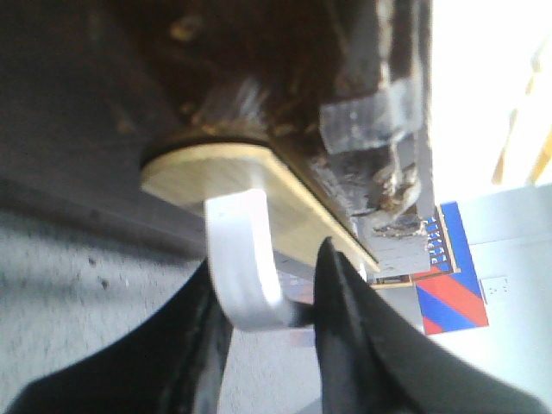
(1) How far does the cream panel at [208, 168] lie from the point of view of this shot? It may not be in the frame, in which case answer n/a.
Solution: 8.0 centimeters.
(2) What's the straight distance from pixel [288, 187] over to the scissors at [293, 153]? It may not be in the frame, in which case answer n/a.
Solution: n/a
